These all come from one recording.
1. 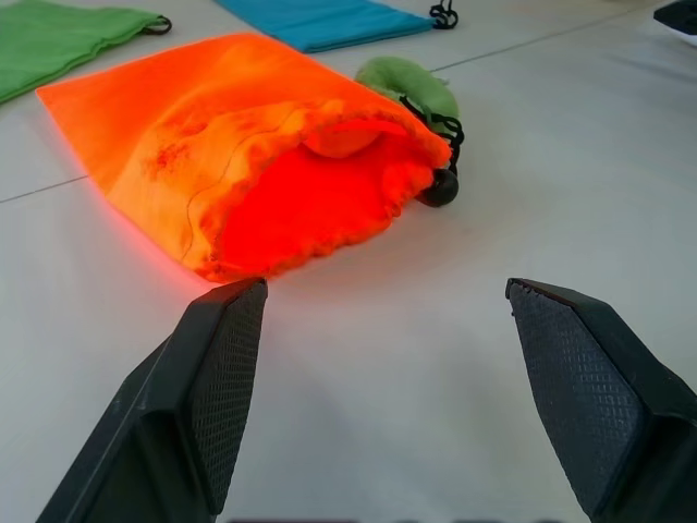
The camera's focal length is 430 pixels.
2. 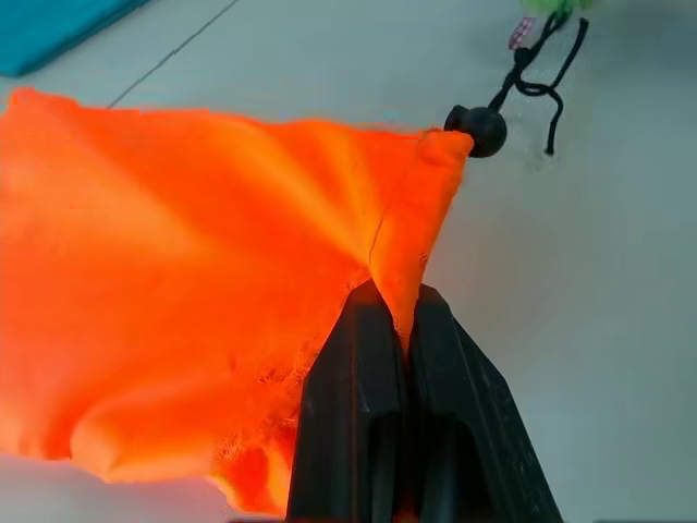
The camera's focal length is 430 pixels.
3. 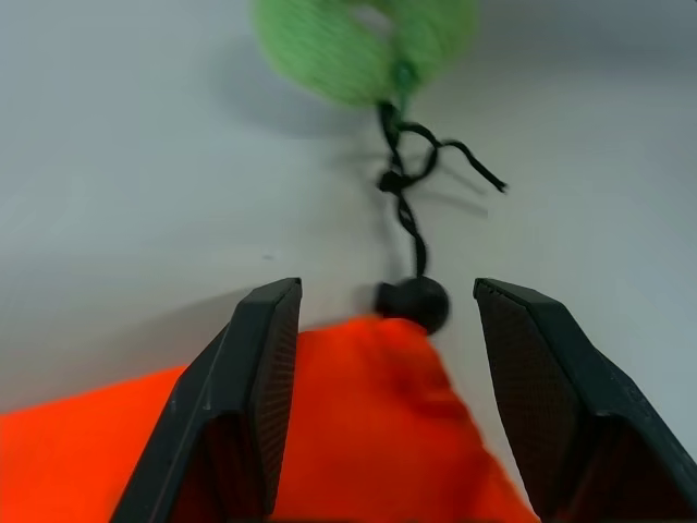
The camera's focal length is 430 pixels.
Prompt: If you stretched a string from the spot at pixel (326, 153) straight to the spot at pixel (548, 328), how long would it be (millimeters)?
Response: Approx. 93 mm

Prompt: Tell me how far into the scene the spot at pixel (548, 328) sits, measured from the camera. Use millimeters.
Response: Approx. 72 mm

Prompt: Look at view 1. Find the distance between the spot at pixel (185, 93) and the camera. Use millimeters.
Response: Approx. 240 mm

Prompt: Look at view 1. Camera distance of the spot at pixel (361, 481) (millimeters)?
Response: Approx. 106 mm

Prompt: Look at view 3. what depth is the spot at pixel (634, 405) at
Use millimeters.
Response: Approx. 61 mm

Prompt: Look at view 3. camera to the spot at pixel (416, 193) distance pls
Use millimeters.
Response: Approx. 138 mm

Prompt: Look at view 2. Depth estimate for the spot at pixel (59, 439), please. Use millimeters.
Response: Approx. 118 mm

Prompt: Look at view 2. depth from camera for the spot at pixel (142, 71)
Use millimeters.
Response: Approx. 240 mm

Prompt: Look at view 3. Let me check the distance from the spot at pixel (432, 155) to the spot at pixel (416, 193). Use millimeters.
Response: Approx. 17 mm

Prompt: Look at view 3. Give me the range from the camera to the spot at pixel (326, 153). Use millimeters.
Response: Approx. 141 mm

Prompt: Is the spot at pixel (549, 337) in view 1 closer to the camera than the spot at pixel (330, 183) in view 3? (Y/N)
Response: Y

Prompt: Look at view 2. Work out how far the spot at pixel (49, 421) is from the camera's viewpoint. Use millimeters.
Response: Approx. 120 mm

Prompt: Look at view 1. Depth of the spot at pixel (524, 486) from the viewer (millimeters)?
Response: Approx. 103 mm

